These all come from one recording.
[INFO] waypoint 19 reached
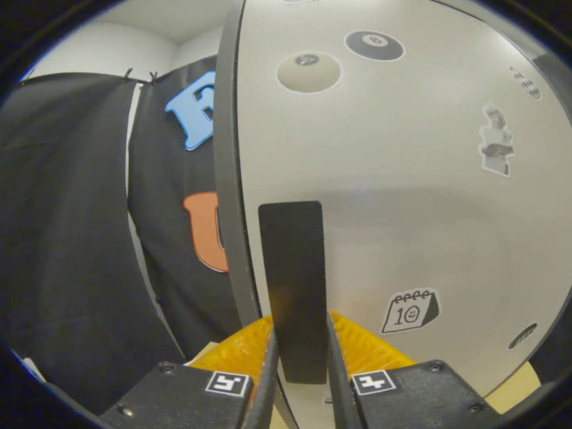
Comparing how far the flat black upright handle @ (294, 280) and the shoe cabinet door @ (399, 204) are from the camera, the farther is the shoe cabinet door.
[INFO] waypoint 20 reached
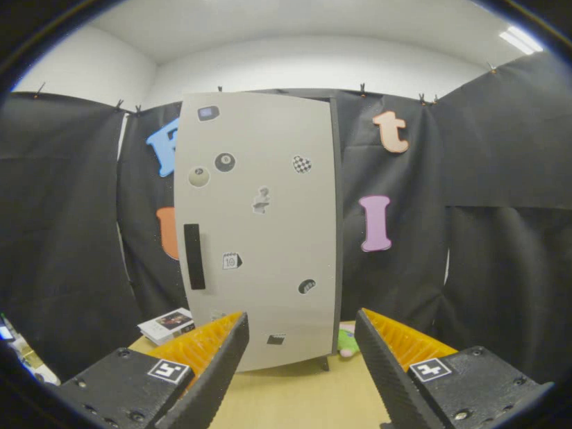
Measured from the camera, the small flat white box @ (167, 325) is 69 cm away.
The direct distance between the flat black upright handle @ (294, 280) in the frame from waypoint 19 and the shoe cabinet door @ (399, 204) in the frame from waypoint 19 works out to 9 cm.
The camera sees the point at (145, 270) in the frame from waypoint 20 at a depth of 100 cm.
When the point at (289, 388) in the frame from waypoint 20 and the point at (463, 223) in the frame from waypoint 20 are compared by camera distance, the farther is the point at (463, 223) in the frame from waypoint 20.
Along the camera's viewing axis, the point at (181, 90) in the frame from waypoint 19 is 87 cm out.
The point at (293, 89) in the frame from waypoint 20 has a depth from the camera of 105 cm.
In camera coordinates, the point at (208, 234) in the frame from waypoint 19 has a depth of 84 cm.
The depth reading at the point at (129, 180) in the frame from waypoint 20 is 103 cm.
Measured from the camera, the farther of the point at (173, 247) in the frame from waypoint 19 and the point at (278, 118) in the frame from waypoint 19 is the point at (173, 247) in the frame from waypoint 19.
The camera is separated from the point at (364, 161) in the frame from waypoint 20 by 102 cm.
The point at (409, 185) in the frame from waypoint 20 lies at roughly 99 cm from the camera.
